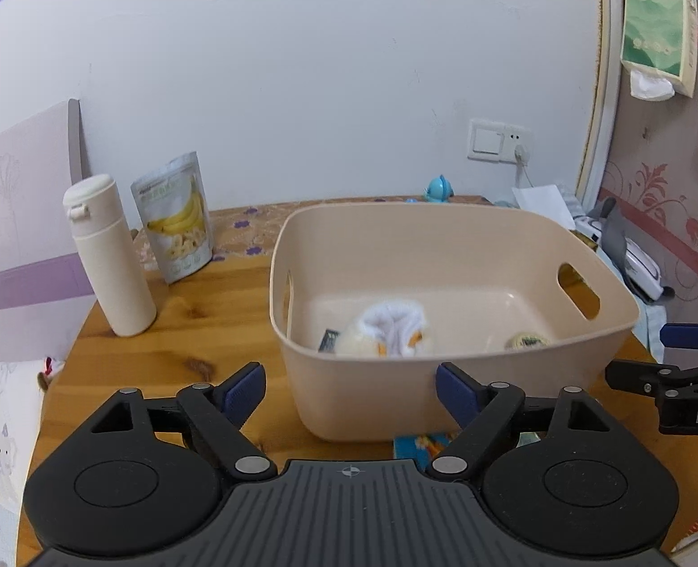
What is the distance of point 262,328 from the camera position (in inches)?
13.84

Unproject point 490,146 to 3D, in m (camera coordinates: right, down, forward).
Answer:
(0.309, -0.301, 0.644)

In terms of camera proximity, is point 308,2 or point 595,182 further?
point 595,182

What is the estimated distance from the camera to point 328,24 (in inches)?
17.78

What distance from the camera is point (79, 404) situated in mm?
242

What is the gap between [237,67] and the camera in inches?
18.37

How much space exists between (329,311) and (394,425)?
0.174 metres

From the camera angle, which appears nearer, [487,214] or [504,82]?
[487,214]

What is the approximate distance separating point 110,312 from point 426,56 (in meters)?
0.651

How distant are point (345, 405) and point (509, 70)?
2.367 ft

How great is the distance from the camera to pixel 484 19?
0.471m

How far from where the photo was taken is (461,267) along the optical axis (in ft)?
1.229

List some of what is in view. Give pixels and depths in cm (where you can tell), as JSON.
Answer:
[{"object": "white drawstring pouch", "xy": [393, 328], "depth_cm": 26.9}, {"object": "round tin", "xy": [527, 340]}]

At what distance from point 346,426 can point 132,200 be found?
0.606m

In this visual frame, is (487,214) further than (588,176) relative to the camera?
No

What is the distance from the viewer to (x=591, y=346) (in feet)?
0.595

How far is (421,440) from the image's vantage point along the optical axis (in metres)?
0.223

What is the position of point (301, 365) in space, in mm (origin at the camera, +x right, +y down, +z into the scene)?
(-26, 45, 178)
